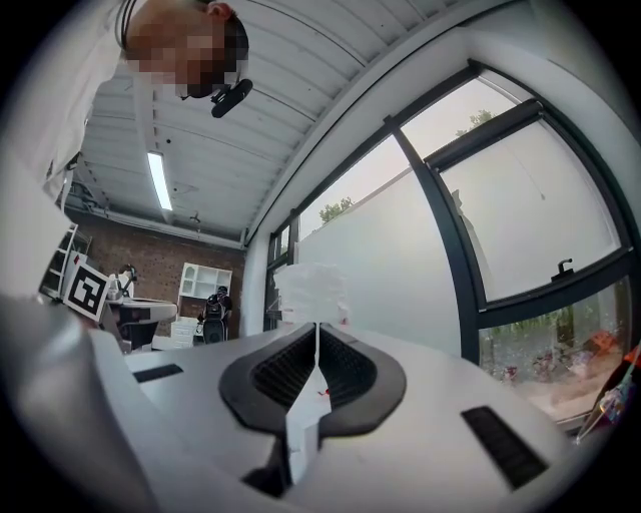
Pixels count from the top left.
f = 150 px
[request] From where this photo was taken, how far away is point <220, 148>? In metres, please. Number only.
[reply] 1.39
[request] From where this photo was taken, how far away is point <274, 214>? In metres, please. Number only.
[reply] 2.30
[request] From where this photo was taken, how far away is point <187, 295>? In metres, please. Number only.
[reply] 2.27
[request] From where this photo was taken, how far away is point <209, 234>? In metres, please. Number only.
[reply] 2.71
